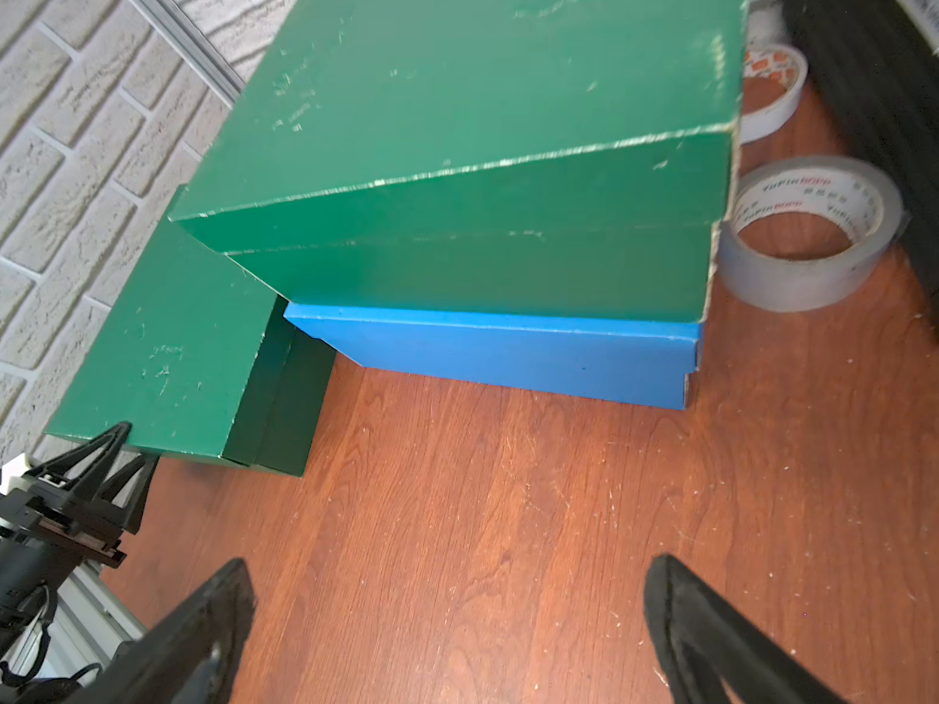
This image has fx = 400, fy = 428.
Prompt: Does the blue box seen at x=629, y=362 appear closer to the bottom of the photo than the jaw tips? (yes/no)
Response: no

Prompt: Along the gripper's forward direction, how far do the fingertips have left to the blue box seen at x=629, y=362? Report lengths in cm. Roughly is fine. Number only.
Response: 17

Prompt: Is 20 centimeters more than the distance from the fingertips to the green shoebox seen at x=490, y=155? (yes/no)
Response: yes

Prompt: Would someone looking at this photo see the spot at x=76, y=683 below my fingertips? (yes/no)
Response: yes

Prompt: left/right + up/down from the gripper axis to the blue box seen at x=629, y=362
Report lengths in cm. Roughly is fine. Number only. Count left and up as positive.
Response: -11, -3

